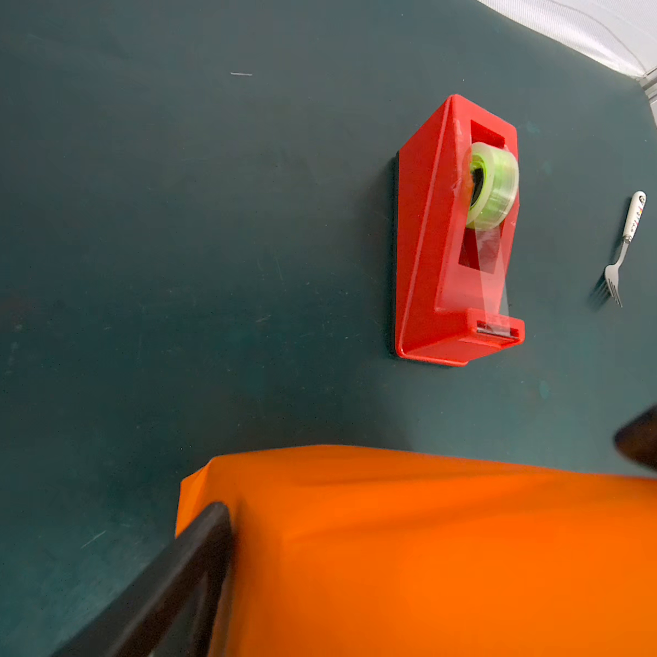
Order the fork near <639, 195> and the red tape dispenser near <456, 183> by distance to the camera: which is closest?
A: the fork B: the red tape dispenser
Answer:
B: the red tape dispenser
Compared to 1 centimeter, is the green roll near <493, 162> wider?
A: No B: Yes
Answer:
B: Yes
